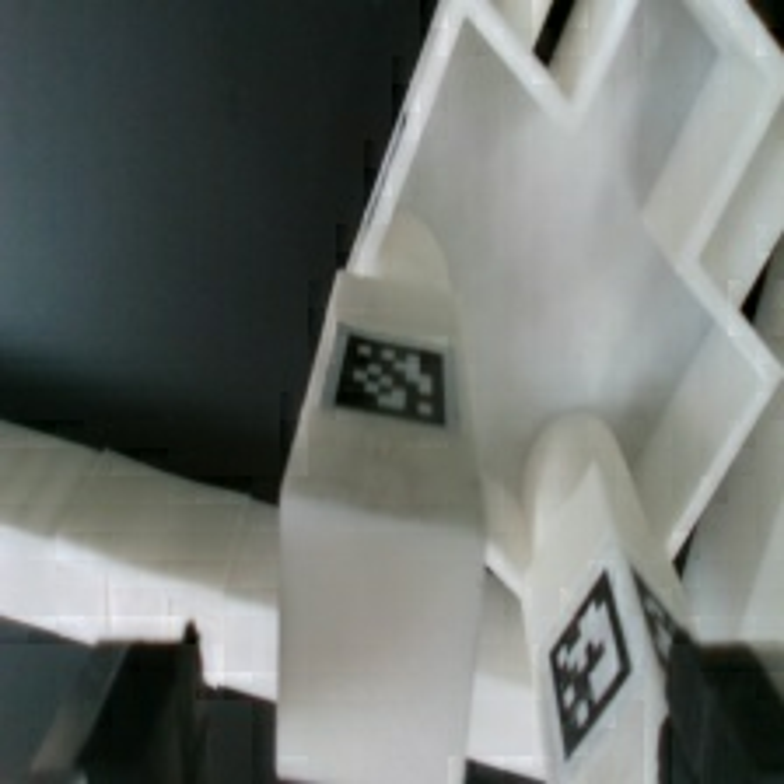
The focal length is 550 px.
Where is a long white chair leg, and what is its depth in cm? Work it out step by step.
Position in the image: (379, 526)
Edge pixels: (281, 522), (480, 525)
Span in the image = sqrt((480 - 281)^2 + (525 - 522)^2) = 199 px
True span: about 2.7 cm
Distance from the camera = focal length * true span / span in the image = 550 * 2.7 / 199 = 7.5 cm
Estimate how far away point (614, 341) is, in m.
0.169
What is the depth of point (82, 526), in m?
0.165
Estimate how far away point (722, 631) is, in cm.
17.2
